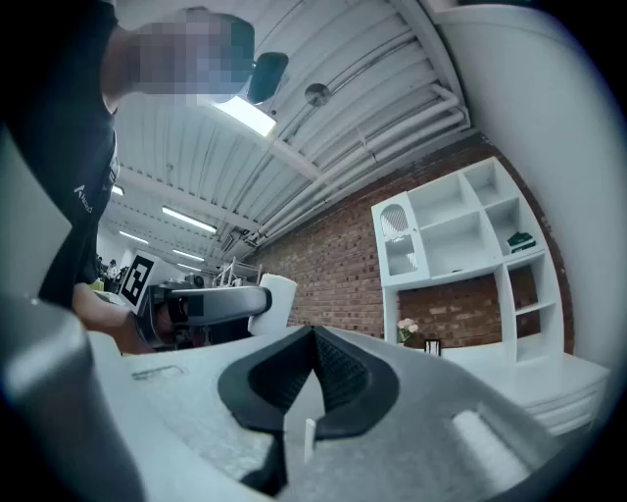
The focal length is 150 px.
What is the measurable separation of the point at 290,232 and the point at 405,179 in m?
2.141

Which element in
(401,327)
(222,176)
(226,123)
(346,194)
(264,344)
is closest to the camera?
(264,344)

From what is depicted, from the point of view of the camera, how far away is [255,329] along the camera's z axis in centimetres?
12.9

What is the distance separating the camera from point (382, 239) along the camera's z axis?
40.70 inches

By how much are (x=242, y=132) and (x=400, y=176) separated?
1882mm

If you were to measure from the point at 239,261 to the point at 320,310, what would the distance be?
4.209 m

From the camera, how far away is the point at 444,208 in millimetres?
950

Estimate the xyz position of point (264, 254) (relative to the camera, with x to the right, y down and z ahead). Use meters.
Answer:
(-1.227, 0.124, 3.546)

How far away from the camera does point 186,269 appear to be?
4966 millimetres

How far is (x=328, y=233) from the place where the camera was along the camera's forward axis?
2037 millimetres

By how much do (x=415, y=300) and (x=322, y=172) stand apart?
1960 millimetres

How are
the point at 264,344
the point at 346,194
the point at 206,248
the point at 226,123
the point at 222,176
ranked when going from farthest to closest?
the point at 206,248 > the point at 222,176 > the point at 346,194 > the point at 226,123 > the point at 264,344

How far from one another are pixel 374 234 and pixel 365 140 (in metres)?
1.091

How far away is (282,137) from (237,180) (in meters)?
1.181

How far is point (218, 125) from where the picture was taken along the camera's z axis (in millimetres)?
1401

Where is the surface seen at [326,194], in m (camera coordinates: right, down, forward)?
(0.182, -0.759, 1.967)

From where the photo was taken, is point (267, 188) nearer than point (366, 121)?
No

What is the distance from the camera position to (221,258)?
16.934ft

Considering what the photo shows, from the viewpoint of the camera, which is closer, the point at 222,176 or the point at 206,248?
the point at 222,176

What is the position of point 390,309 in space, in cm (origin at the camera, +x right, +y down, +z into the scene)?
(53.8, 42.0, 92.5)

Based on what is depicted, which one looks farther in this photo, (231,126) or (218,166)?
(218,166)

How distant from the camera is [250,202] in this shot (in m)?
2.803

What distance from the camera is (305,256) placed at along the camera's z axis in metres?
2.269
